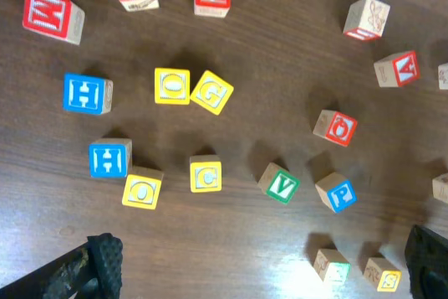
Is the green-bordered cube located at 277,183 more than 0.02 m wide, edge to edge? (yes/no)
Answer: Yes
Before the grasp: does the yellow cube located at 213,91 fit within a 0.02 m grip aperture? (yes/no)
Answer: No
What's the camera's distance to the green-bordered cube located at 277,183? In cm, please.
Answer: Estimated at 28.7 cm.
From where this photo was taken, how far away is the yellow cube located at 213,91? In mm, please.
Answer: 251 mm, roughly.
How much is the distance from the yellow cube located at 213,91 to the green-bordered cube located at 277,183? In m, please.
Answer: Straight line: 0.115 m.
